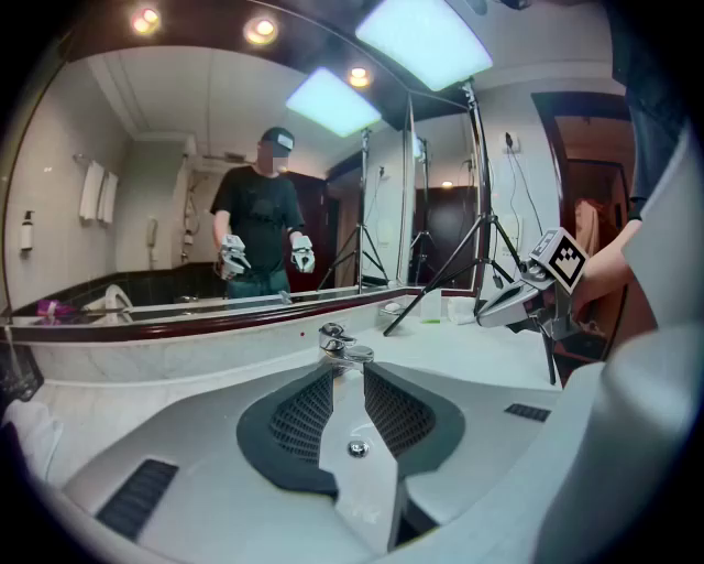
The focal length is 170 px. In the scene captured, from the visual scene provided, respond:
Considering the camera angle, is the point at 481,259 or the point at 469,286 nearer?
the point at 481,259

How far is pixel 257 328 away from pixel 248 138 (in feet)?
6.442

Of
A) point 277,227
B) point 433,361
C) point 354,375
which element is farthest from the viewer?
point 277,227

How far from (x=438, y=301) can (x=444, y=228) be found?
0.467 metres

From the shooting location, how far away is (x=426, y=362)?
39.3 centimetres

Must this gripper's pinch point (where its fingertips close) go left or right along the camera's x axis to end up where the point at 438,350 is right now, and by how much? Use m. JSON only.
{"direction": "right", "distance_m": 0.264}

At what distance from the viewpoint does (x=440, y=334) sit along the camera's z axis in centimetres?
55.2

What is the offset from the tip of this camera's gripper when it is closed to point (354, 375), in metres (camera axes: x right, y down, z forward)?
(0.005, 0.164, 0.238)

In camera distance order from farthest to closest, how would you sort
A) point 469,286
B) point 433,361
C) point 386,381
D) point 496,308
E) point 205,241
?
point 205,241 → point 469,286 → point 433,361 → point 496,308 → point 386,381

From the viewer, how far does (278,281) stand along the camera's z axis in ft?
3.296

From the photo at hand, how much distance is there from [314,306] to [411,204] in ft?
2.872

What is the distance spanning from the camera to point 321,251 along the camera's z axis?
193.6 centimetres

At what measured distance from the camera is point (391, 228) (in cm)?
104.5

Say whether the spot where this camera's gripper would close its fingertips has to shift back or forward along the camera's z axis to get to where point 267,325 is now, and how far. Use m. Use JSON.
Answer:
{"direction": "forward", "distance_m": 0.229}

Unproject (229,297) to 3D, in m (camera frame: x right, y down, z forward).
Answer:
(-0.695, 0.105, 0.843)

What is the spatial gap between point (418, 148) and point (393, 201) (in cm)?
38.2

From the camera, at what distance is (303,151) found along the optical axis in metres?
1.423

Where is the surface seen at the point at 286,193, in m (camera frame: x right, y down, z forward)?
(-0.391, -0.545, 0.938)

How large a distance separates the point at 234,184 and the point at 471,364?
128.1cm

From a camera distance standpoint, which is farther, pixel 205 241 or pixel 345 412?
pixel 205 241

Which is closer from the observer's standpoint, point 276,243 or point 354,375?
point 354,375

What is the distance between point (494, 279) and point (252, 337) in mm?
715

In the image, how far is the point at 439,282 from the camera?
47.8 centimetres

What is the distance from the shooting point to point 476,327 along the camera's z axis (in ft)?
1.973

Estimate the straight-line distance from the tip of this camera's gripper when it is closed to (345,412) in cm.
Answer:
24.1

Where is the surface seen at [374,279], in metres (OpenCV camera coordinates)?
(0.181, -0.005, 1.159)

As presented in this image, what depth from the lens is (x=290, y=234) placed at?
0.963m
